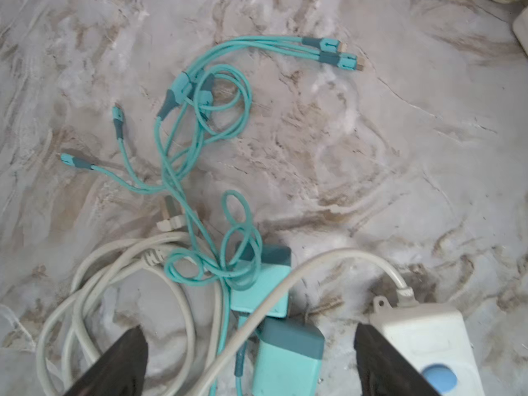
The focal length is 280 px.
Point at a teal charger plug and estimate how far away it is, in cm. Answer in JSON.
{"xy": [291, 343], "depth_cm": 18.2}
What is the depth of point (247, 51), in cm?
26.1
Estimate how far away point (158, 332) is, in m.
0.220
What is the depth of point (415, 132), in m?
0.229
